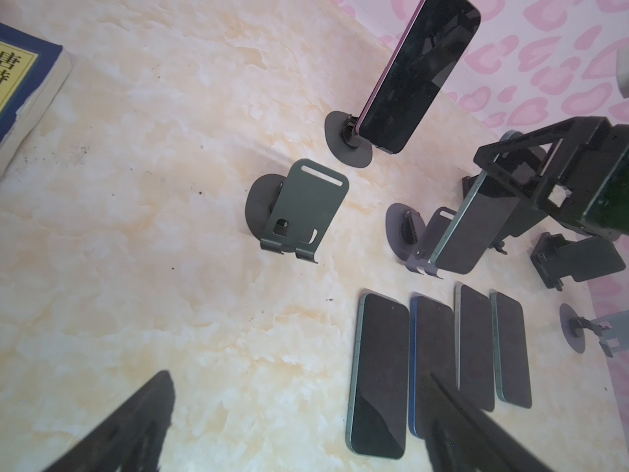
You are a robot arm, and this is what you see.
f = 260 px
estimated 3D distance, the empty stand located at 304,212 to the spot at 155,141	15.6 centimetres.
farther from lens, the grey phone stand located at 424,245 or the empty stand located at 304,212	The grey phone stand.
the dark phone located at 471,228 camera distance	30.6 centimetres.
